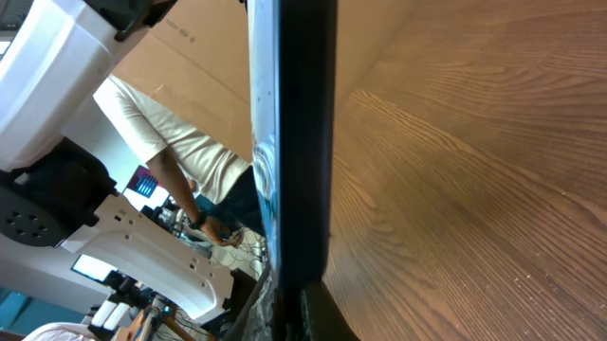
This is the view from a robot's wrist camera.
### Give me the depth of pixel (219, 42).
Roughly 825 mm from the viewpoint.

### Tell me the distance from the camera to pixel (35, 268).
It's 3896 mm away.

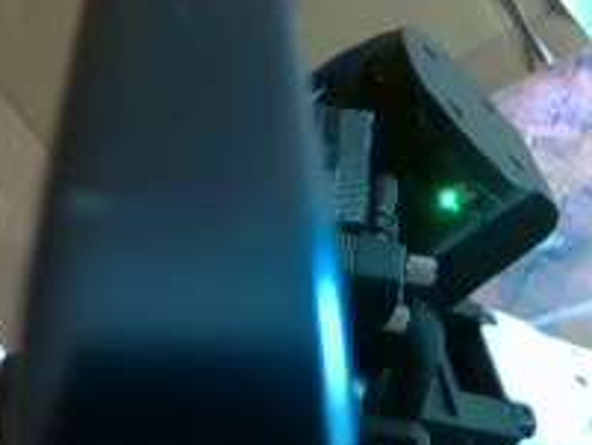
### Give me the depth of pixel (566, 66).
Roughly 949 mm from the viewpoint.

### Tell me the distance from the camera to pixel (428, 60).
It's 266 mm away.

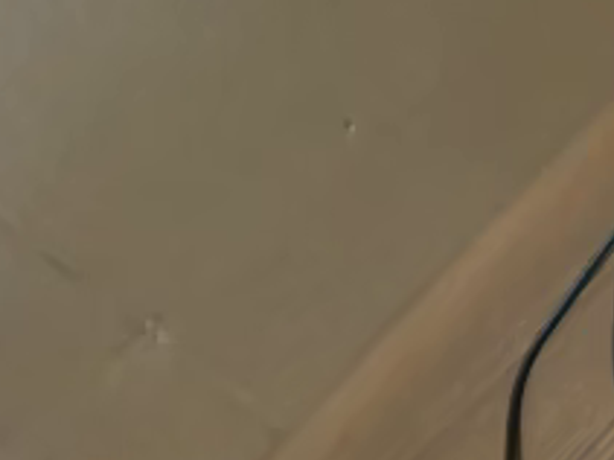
### Give me the depth of pixel (458, 222).
Roughly 632 mm from the viewpoint.

### Tell me the distance from the camera to pixel (589, 205).
It's 525 mm away.

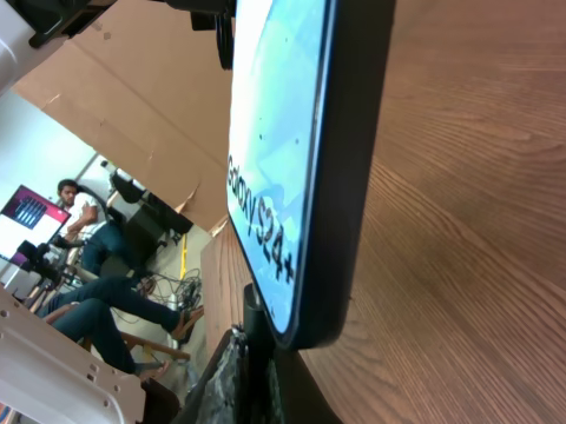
### Give me the depth of pixel (51, 21).
Roughly 209 mm from the viewpoint.

### Tell me the distance from the camera to pixel (528, 178).
It's 408 mm away.

